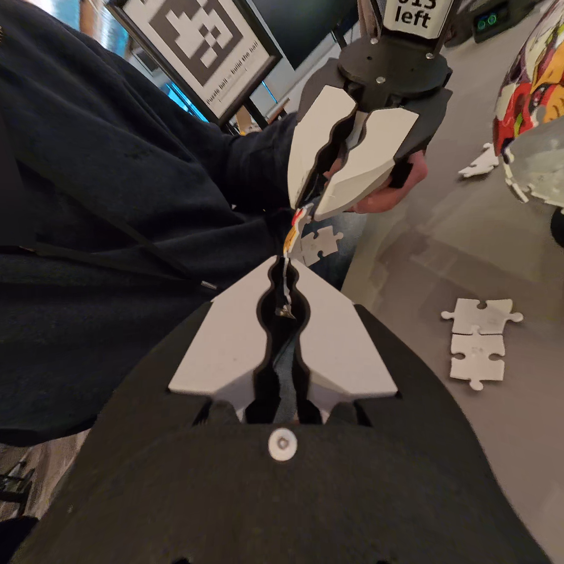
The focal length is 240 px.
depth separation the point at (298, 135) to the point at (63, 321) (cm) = 5
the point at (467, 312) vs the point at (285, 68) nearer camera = point at (467, 312)
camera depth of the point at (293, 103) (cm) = 415
